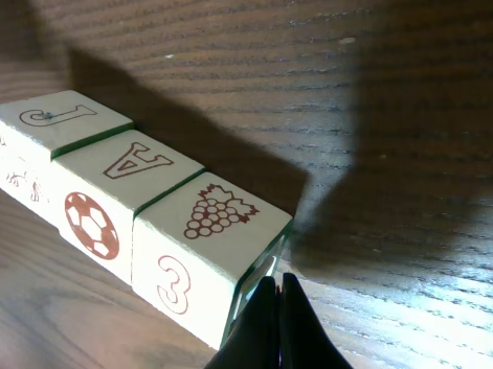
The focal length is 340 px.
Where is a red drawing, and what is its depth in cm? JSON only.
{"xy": [90, 223], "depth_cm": 9.1}
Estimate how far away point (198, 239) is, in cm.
8.0
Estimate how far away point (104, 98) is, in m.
0.11
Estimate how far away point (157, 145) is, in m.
0.11
